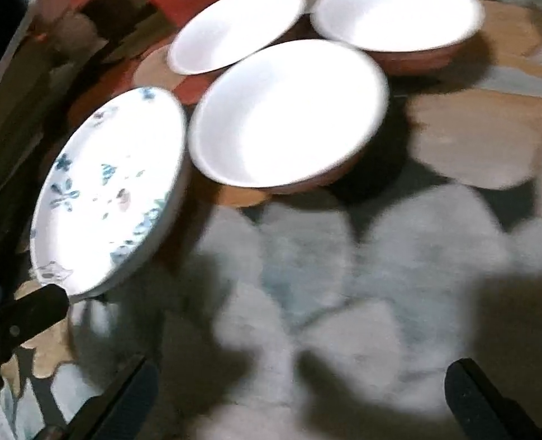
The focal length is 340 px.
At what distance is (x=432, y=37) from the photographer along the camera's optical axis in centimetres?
20.1

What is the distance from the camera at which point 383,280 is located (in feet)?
0.562

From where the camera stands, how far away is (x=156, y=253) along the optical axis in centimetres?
24.1

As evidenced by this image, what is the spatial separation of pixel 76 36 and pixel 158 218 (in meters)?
0.435

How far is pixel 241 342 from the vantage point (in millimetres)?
189

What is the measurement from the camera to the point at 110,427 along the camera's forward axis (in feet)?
0.235

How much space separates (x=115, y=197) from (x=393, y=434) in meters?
0.268

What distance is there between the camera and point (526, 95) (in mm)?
176

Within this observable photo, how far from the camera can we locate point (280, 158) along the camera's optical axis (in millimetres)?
213

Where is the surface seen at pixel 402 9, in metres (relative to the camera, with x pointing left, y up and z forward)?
(-0.095, 0.166, 0.214)

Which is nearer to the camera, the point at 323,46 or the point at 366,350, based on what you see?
the point at 366,350

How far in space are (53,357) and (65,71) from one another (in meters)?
0.461

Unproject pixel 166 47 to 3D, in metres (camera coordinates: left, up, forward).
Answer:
(0.129, 0.213, 0.370)

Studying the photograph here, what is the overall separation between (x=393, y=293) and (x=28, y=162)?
1.656 ft

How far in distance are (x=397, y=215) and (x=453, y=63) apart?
132 mm

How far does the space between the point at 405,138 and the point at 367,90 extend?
0.047 m

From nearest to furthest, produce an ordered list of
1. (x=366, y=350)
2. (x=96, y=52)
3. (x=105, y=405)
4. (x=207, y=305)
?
(x=105, y=405), (x=366, y=350), (x=207, y=305), (x=96, y=52)

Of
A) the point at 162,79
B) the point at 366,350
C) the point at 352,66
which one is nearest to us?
the point at 366,350

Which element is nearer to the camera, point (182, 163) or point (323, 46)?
point (323, 46)

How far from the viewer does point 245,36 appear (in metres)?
0.270

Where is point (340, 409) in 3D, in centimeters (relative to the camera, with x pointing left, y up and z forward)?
(-3.4, -9.6, 15.3)

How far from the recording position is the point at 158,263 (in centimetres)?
23.7

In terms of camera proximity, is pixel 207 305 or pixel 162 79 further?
pixel 162 79
